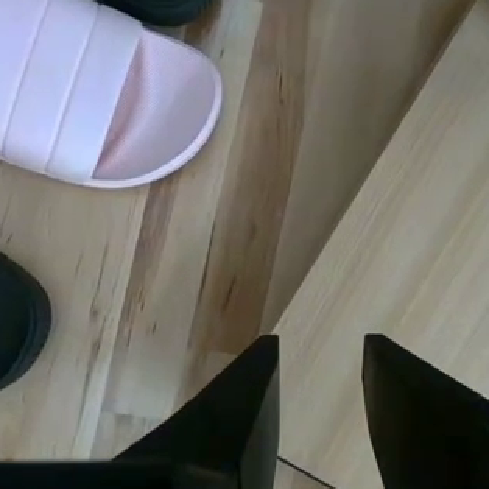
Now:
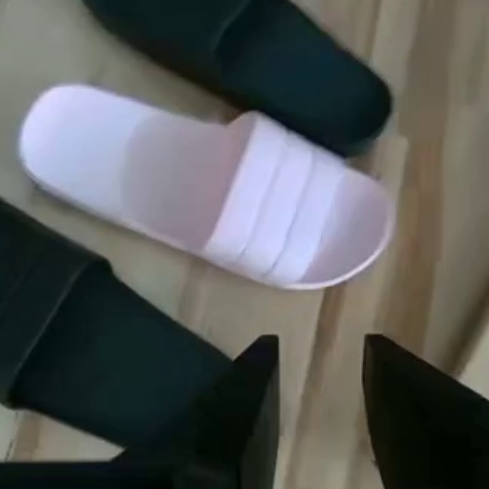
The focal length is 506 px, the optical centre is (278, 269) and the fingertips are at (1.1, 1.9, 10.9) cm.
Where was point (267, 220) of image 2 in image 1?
[31, 97]
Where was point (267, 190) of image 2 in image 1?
[25, 60]
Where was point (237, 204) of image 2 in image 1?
out of view
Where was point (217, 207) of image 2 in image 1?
out of view
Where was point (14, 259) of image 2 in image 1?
out of view
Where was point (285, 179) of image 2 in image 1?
[52, 46]
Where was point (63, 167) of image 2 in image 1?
out of view
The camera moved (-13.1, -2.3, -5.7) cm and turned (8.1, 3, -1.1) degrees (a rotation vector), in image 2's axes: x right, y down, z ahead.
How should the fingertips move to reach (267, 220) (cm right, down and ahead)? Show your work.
Match in image 1: (31, 97)
Lens distortion: small
Corrected for the turn = (31, 97) rotated by (-8.1, -3, 1.1) degrees = (10, 165)
Disparity in x = 10 - 267 = -257 px
Pixels from centre = 10 - 278 = -268 px
Depth = (focal length * move right - pixels from centre * move ahead) / disparity = (506 * (-13.1) - (-268) * (-5.7)) / (-257) = (-6628.6 - 1527.6) / (-257) = -8156.2 / (-257) = 31.7 cm
Right of the camera = (x - centre x) * depth / focal length = (267 - 278) * 31.7 / 506 = -0.7 cm
Down from the camera = (y - centre y) * depth / focal length = (220 - 269) * 31.7 / 506 = -3.1 cm
Offset = (right, down, depth) - fingertips = (-0.7, -3.1, 31.7) - (1.1, 1.9, 10.9) = (-1.8, -5.0, 20.8) cm
Between the fingers? no
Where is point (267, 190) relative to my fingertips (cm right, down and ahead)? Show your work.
Match in image 1: (25, 60)
Lens distortion: small
Corrected for the turn = (25, 60) rotated by (-8.1, -3, 1.1) degrees = (7, 130)
Disparity in x = 7 - 267 = -260 px
Pixels from centre = 7 - 278 = -271 px
Depth = (focal length * move right - pixels from centre * move ahead) / disparity = (506 * (-13.1) - (-271) * (-5.7)) / (-260) = (-6628.6 - 1544.7) / (-260) = -8173.3 / (-260) = 31.4 cm
Right of the camera = (x - centre x) * depth / focal length = (267 - 278) * 31.4 / 506 = -0.7 cm
Down from the camera = (y - centre y) * depth / focal length = (190 - 269) * 31.4 / 506 = -4.9 cm
Offset = (right, down, depth) - fingertips = (-0.7, -4.9, 31.4) - (1.1, 1.9, 10.9) = (-1.8, -6.8, 20.5) cm
Between the fingers? no
